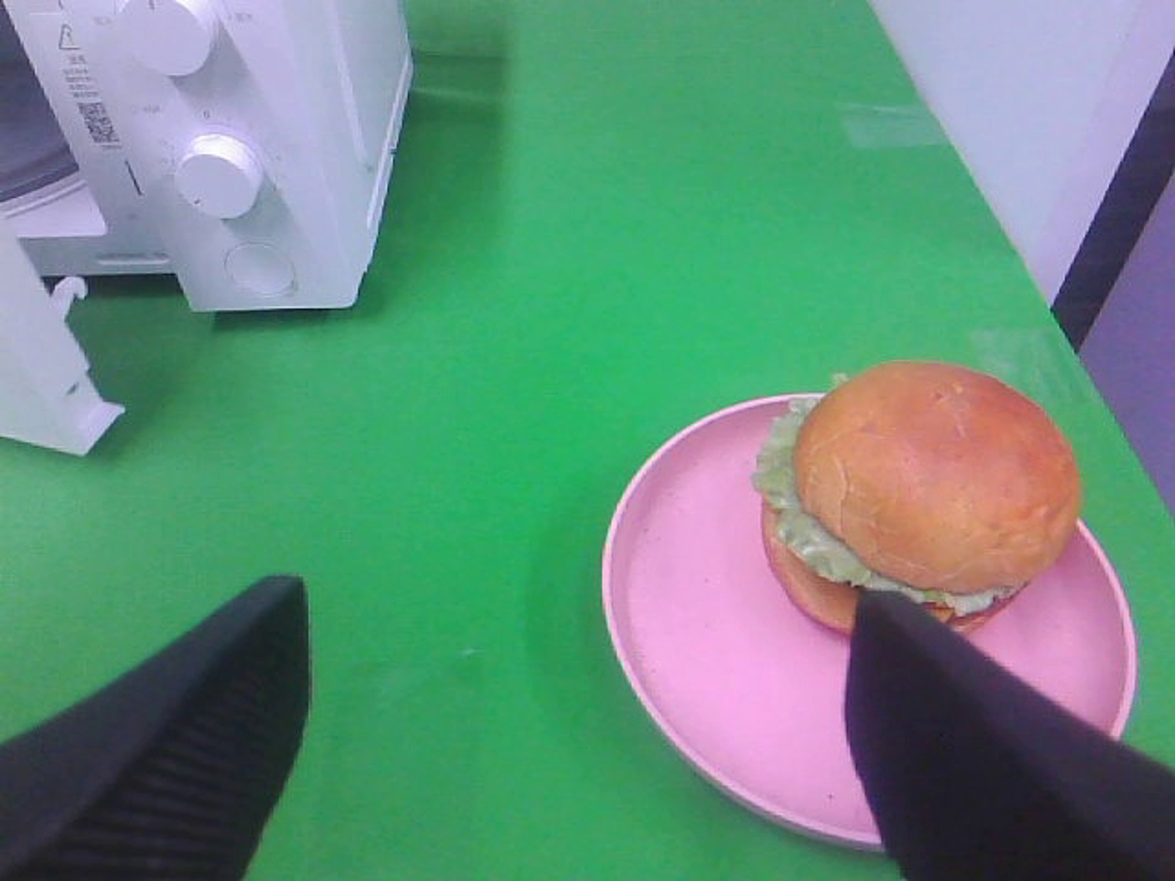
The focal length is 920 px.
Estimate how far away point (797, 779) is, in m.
0.337
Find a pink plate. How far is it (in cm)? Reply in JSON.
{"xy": [737, 674], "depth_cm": 36.6}
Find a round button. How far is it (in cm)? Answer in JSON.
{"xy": [259, 267], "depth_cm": 48.6}
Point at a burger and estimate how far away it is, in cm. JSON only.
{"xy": [920, 481], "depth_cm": 32.2}
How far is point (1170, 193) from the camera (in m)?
1.136
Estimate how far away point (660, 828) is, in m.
0.330
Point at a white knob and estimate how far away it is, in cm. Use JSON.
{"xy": [217, 175], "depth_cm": 42.8}
